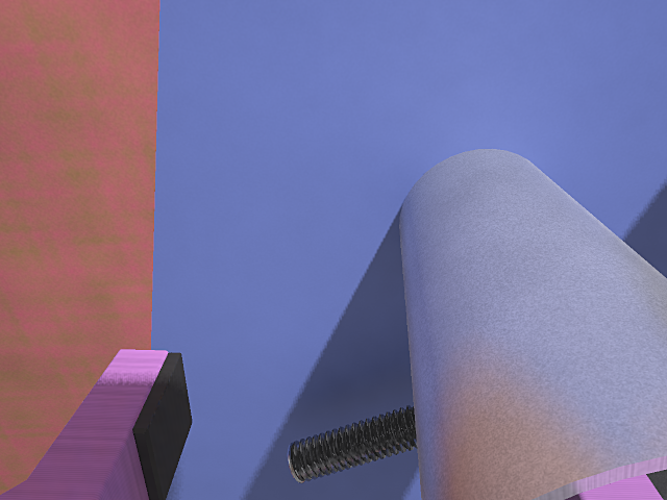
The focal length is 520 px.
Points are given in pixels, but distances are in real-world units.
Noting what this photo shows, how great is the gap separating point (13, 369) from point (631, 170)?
225 mm

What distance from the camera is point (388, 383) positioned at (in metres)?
0.208

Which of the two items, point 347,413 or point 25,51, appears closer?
point 25,51

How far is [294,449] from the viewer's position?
200mm

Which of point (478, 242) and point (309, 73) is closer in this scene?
point (478, 242)

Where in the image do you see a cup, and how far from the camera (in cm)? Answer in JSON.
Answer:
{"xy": [527, 338], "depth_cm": 8.3}

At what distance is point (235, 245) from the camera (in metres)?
0.166

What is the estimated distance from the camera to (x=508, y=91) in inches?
5.54

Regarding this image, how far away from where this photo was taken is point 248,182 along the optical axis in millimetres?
154

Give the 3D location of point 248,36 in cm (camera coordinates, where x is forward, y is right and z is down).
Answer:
(13.0, -2.1, -5.4)

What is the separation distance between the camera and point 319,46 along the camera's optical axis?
5.20 inches

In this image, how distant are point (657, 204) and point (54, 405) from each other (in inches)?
9.13

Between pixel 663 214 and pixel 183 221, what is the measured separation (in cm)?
15.2

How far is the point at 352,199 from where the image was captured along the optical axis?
0.158 metres

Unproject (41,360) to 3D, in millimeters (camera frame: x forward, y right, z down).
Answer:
(193, -109, 41)

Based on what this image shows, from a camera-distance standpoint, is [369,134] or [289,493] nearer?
[369,134]

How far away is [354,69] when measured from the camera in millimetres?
136

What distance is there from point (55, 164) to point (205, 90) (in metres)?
0.050
